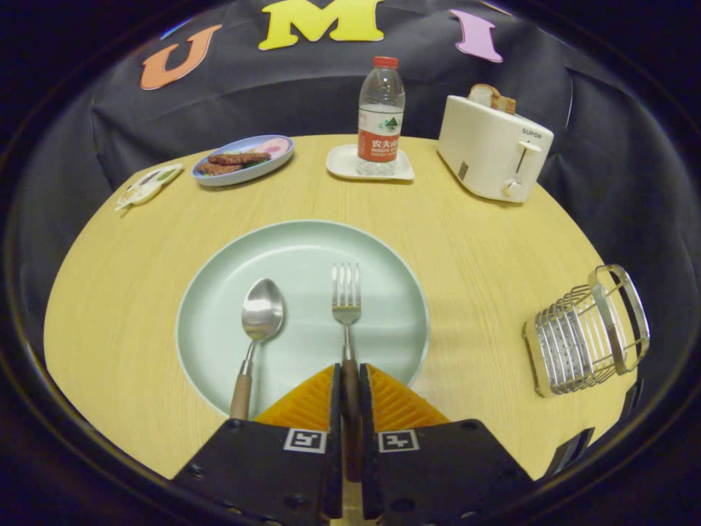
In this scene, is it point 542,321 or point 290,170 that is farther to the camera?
point 290,170

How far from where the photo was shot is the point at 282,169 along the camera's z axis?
1.249ft

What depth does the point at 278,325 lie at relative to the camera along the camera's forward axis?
6.94 inches

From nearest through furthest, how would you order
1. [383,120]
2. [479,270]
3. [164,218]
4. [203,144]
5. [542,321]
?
[542,321] → [479,270] → [383,120] → [164,218] → [203,144]

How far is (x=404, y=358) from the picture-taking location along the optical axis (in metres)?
0.159

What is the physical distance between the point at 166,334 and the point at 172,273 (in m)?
0.091

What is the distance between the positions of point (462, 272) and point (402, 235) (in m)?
0.084

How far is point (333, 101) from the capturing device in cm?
50.6

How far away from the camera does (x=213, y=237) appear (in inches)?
10.41

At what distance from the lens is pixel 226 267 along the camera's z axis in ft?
0.682

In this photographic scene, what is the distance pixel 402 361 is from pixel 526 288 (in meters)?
0.177

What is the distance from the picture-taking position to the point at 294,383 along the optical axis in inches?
5.88

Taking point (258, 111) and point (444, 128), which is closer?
point (444, 128)

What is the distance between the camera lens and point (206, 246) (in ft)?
0.834

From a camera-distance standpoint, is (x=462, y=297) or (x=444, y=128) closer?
(x=462, y=297)

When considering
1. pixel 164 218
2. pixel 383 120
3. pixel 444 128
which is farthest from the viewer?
pixel 444 128

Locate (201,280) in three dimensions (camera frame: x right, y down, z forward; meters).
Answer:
(-0.139, 0.018, 0.187)

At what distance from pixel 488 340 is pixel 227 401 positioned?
22.3cm

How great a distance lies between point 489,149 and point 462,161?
7.0 cm

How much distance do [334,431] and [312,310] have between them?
0.132 metres

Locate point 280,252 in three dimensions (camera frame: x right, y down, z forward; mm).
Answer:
(-72, -13, 232)

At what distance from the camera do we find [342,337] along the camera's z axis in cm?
17.7

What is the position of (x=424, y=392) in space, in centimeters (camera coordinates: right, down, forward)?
(5.6, 11.3, 14.7)
